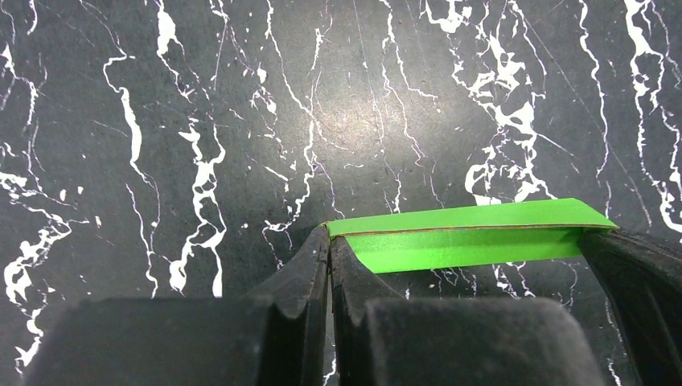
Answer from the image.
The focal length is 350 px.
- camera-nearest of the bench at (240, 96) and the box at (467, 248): The box
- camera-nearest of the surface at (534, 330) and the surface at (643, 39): The surface at (534, 330)
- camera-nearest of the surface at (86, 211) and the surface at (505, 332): The surface at (505, 332)
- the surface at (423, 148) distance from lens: 0.239 m
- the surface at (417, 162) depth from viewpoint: 0.239 m
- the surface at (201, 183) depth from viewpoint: 0.233 m
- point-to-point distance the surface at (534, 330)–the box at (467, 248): 0.136 m
